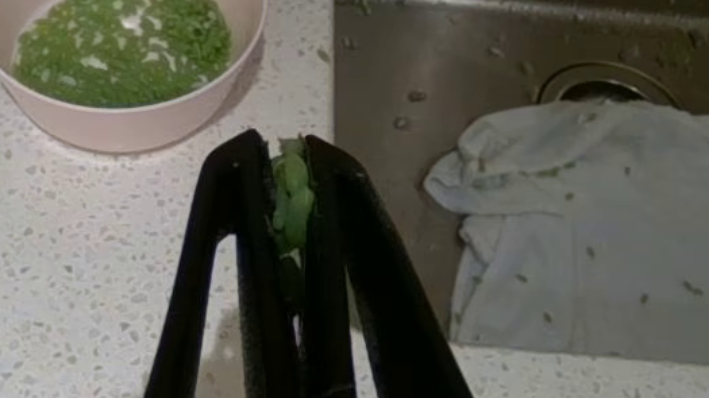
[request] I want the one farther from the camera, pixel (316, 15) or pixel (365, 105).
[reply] Pixel (365, 105)
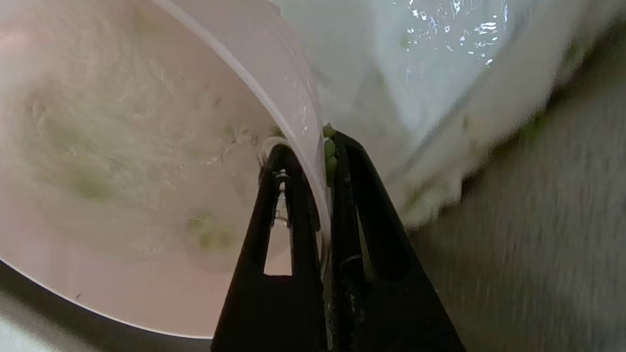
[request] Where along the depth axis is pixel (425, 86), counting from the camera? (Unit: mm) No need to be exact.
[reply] 320 mm
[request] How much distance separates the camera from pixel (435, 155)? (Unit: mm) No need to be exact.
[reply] 352 mm
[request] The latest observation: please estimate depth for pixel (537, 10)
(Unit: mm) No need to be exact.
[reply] 280 mm
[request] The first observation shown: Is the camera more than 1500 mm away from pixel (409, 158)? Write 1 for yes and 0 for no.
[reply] 0
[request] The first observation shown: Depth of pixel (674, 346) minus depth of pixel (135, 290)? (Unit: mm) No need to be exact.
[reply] 251 mm
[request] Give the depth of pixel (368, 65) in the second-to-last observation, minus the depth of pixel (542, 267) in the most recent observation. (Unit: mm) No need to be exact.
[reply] 397 mm
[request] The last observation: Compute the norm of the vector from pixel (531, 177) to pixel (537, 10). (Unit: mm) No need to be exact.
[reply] 105 mm
